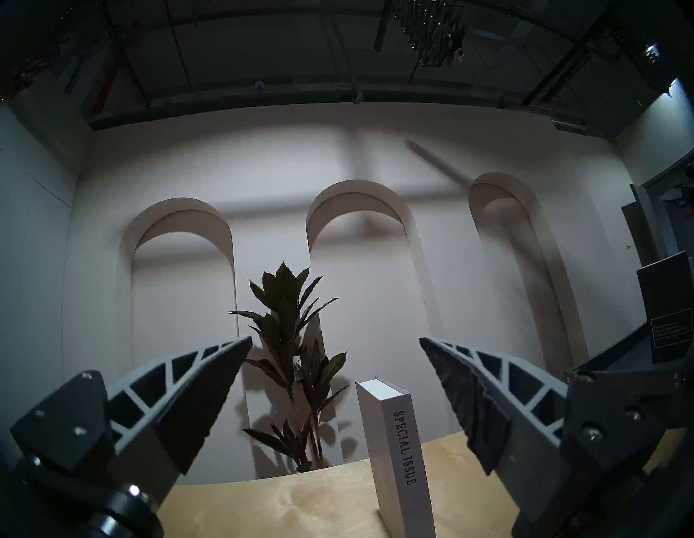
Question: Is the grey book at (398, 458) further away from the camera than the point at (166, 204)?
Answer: no

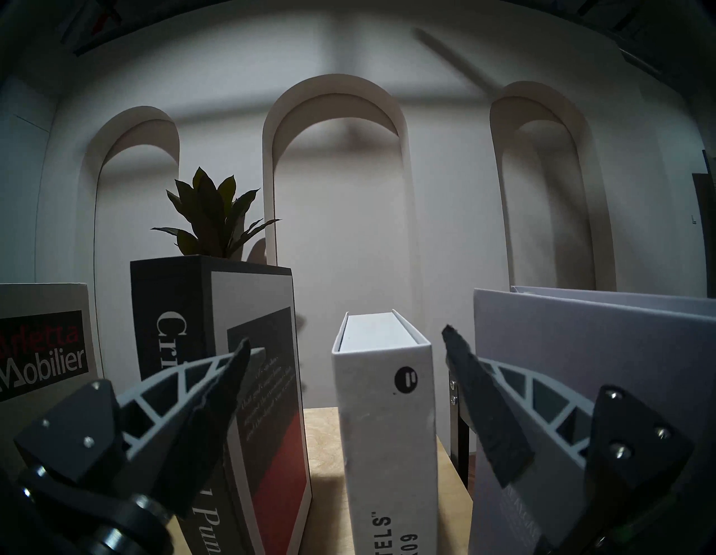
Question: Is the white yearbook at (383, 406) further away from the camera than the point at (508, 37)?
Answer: no

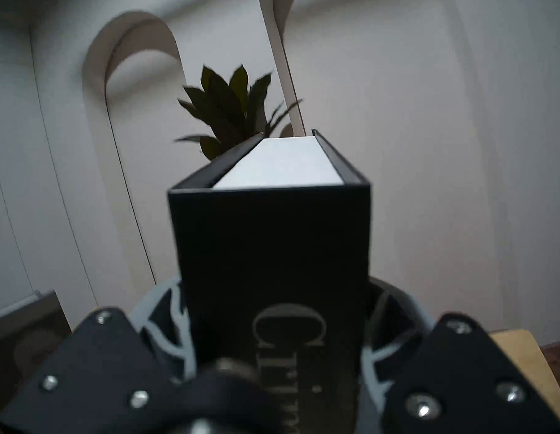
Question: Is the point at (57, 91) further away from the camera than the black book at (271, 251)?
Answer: yes

